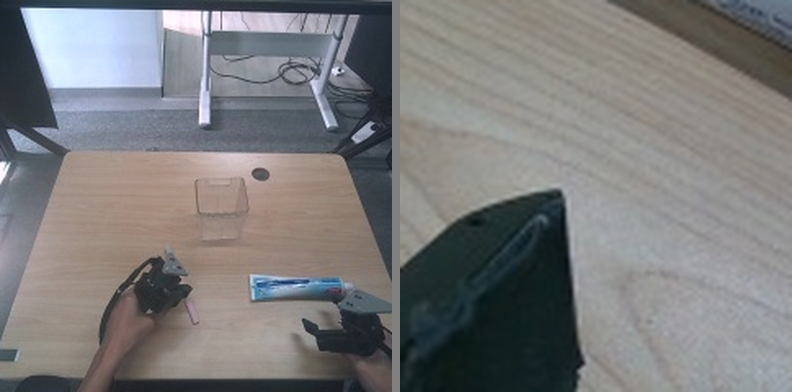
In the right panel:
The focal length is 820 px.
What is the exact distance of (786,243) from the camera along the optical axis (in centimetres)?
13.6

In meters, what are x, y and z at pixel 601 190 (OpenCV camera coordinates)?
(0.002, -0.001, 0.150)

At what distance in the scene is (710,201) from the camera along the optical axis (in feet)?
0.472

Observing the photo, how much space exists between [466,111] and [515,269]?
8.7cm

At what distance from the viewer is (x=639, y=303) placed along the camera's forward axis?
5.39 inches

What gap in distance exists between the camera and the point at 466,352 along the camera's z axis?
0.075 meters

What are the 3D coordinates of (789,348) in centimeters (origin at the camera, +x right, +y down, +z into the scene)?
(3.0, 2.4, 12.7)

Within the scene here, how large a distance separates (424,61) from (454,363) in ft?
0.362

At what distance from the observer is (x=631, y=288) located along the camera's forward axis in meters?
0.139

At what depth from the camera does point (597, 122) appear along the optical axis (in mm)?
158

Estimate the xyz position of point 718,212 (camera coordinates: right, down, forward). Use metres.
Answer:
(0.021, 0.003, 0.142)

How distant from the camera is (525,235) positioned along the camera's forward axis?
8.7cm

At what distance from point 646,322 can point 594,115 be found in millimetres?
44

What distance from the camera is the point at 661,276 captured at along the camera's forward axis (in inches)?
5.45

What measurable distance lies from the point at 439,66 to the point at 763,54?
0.206 ft

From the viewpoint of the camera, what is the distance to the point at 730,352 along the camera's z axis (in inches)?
5.07
